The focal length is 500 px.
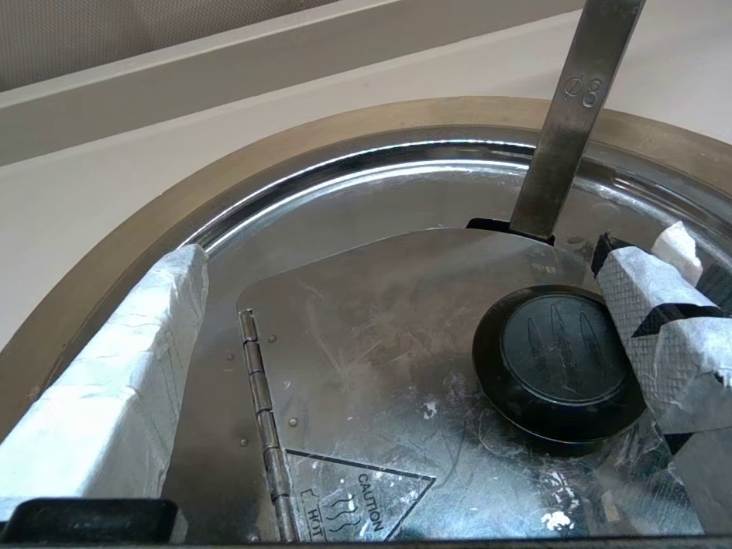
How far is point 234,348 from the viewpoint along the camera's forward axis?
162 millimetres

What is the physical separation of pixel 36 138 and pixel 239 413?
0.18 metres

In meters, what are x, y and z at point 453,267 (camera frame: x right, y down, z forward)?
(0.030, -0.002, 0.169)

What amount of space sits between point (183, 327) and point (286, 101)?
0.542 feet

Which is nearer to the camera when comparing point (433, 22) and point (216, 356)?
point (216, 356)

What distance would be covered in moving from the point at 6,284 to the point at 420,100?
0.18 metres

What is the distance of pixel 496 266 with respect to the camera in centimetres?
16.7

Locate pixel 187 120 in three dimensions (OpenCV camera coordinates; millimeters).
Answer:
(-86, -74, 240)

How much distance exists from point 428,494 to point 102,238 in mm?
150

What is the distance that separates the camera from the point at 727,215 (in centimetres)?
16.3

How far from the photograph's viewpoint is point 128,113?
0.23 meters

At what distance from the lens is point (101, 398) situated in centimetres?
7.5

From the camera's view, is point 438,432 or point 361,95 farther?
point 361,95

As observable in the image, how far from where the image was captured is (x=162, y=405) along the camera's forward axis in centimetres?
8.7

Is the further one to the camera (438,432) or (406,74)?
(406,74)

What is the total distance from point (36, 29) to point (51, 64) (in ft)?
0.05

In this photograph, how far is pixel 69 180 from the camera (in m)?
0.22

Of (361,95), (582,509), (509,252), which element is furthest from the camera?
(361,95)

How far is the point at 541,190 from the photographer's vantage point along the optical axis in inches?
6.35

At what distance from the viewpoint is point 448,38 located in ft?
0.81

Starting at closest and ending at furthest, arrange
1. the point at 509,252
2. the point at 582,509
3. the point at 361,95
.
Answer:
the point at 582,509 → the point at 509,252 → the point at 361,95

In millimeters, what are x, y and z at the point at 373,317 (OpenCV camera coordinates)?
(3, 14, 162)

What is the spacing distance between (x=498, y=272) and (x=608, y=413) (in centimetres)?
6.0
